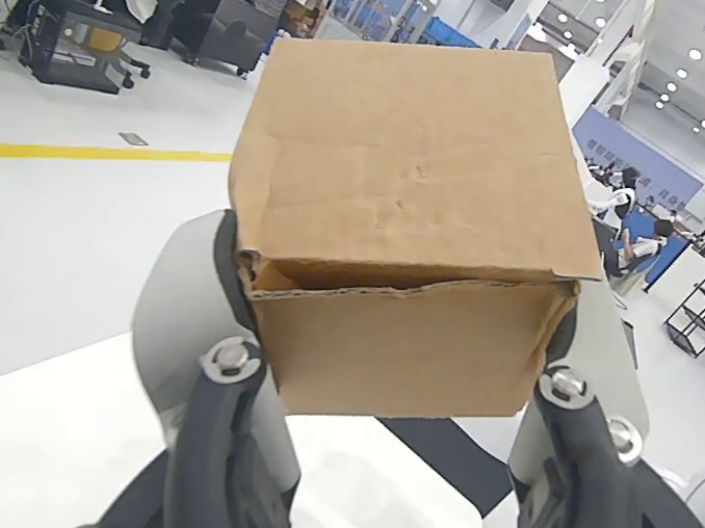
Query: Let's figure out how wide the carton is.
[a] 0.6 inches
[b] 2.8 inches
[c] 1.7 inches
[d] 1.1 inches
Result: b
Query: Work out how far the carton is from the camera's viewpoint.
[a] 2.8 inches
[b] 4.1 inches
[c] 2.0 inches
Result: b
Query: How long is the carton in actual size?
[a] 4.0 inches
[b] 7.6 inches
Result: a
